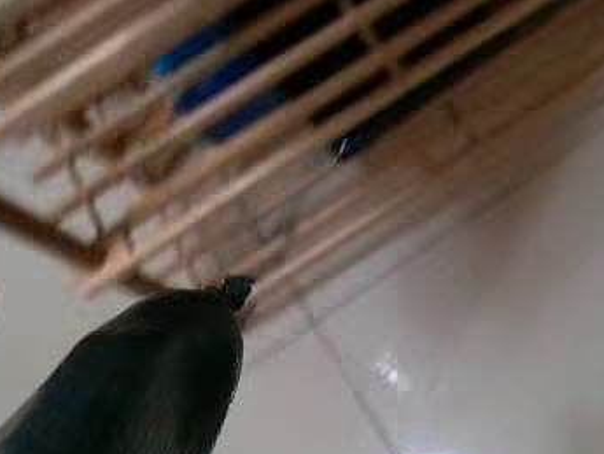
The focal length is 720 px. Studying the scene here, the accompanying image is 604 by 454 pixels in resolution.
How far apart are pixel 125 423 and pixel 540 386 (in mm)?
692

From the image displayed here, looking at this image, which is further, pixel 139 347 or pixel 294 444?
pixel 294 444

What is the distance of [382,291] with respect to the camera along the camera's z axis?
2.532ft

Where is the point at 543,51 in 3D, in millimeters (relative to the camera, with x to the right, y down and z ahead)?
(281, -205, 805)

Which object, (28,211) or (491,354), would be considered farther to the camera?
(491,354)

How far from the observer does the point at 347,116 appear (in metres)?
0.556

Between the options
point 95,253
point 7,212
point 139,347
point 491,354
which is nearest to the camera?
point 139,347

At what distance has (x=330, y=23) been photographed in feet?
1.801

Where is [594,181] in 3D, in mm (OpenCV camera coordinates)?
(327, -52, 764)

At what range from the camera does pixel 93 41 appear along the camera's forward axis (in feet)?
1.316

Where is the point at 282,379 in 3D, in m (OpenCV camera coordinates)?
(-0.020, 0.165, 0.775)

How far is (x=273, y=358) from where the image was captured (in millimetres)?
785

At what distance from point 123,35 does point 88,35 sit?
0.024 m

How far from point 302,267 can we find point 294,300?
39 mm

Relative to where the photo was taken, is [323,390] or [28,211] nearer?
[28,211]

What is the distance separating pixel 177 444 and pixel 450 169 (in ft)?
2.439

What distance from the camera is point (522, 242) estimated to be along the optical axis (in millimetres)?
755

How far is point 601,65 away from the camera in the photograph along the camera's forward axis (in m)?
0.791

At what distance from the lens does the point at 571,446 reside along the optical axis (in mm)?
665

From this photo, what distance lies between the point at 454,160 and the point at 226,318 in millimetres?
729

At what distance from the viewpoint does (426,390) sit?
72.5cm

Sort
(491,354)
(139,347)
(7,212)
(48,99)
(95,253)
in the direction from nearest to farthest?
(139,347) < (48,99) < (7,212) < (95,253) < (491,354)

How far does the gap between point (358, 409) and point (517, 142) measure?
1.141 feet
